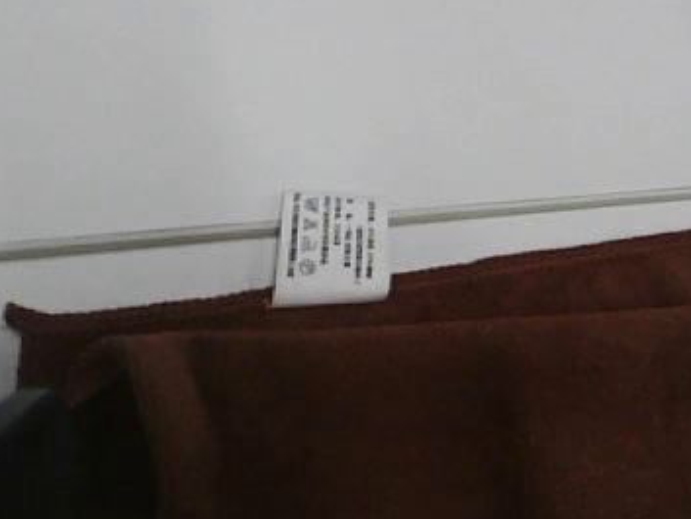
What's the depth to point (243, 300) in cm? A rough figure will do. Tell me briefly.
About 23cm.
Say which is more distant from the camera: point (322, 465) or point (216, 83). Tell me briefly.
Farther: point (216, 83)
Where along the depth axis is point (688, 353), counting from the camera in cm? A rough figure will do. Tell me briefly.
25cm or so.
